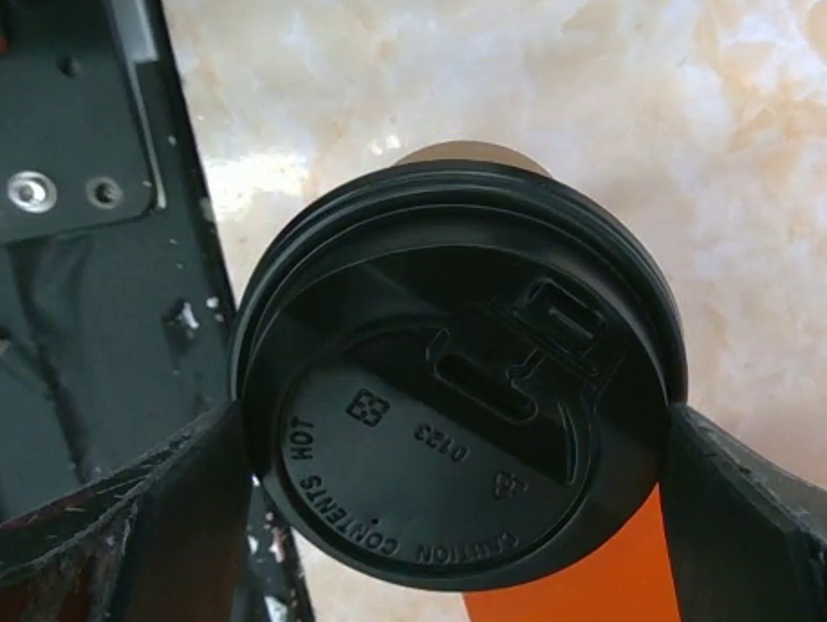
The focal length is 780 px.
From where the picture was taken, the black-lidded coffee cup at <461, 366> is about 13 cm away.
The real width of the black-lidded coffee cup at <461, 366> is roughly 8 cm.
